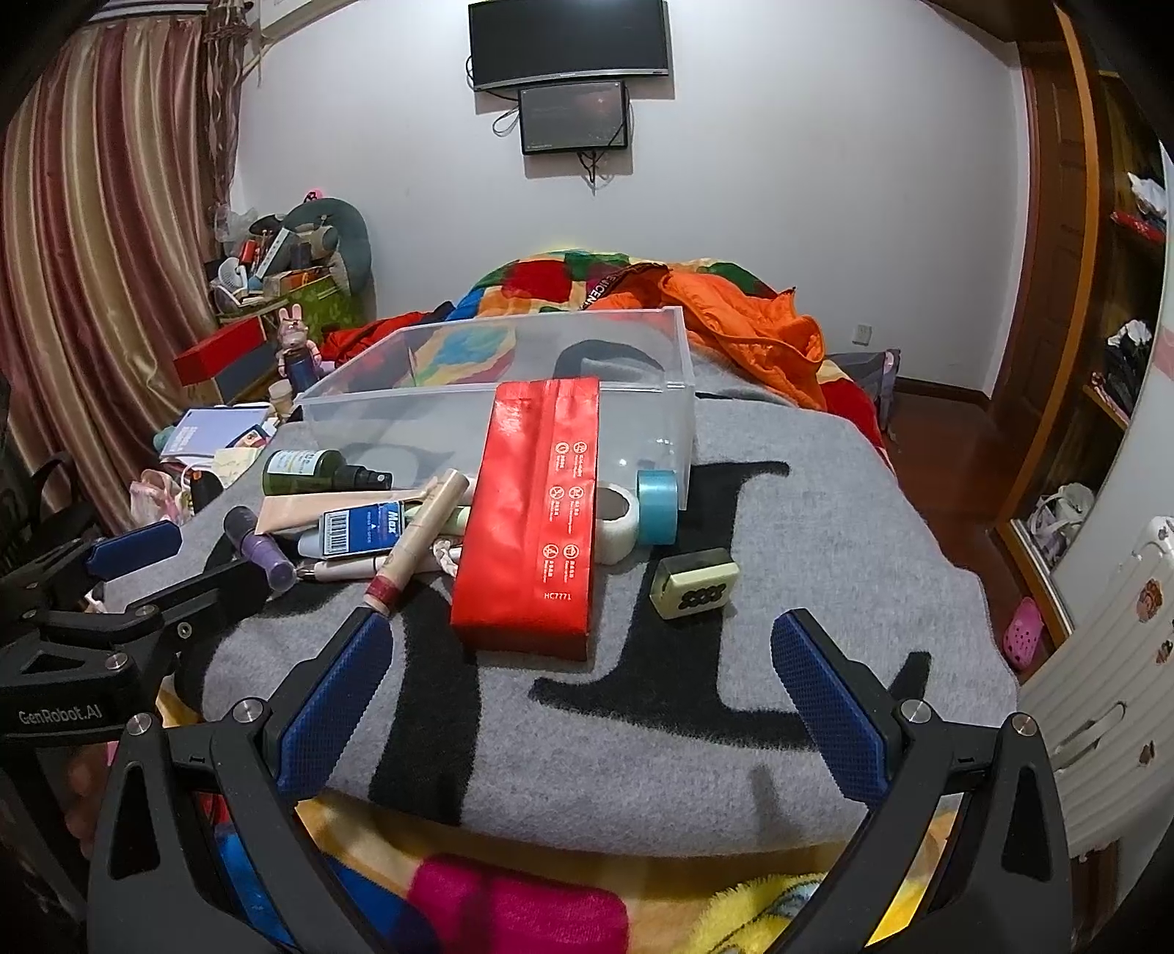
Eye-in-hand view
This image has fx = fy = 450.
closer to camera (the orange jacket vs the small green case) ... The small green case.
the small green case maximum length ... 4.1cm.
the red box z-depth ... 18.8cm.
